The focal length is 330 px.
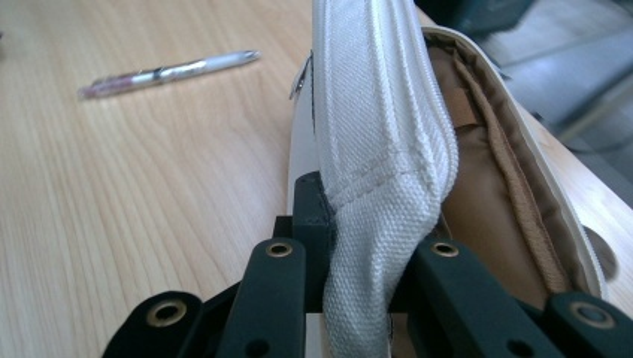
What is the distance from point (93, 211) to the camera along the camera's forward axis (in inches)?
7.96

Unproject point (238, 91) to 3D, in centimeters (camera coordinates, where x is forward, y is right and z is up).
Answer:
(27.8, -6.6, 7.5)

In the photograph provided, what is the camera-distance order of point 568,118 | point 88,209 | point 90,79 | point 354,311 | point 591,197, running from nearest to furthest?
point 354,311 → point 88,209 → point 90,79 → point 591,197 → point 568,118

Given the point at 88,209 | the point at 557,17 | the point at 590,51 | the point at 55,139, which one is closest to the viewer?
the point at 88,209

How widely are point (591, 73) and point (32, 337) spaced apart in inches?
91.63

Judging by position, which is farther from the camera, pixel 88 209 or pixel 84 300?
pixel 88 209

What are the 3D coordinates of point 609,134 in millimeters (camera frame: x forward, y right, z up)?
(1471, 1343, 200)

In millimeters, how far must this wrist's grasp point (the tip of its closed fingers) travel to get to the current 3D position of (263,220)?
119

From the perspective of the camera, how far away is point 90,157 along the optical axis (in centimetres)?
22.1

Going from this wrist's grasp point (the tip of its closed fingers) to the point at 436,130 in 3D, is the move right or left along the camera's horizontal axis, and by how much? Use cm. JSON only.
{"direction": "right", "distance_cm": 2.4}

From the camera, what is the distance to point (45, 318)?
0.168 metres

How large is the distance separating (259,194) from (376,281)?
16.4 cm

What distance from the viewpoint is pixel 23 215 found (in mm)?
193

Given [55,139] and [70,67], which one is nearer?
[55,139]

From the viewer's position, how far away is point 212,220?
214mm

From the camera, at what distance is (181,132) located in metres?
0.246

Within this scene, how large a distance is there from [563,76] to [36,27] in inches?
81.64

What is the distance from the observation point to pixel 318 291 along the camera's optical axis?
0.081m

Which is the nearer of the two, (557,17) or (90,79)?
(90,79)

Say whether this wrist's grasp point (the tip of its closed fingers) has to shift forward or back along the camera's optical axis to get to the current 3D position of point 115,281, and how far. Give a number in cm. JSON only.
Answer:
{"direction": "forward", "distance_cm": 7.1}

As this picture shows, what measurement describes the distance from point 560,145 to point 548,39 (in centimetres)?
198.3

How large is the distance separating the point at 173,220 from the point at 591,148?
176.7 cm

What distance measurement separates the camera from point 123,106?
0.813ft

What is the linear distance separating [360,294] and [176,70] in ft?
0.845

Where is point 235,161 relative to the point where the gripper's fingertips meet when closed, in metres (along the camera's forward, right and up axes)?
(0.128, -0.069, 0.019)

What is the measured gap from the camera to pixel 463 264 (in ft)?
0.228

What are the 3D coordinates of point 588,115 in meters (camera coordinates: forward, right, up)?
(1.275, 1.082, 0.250)
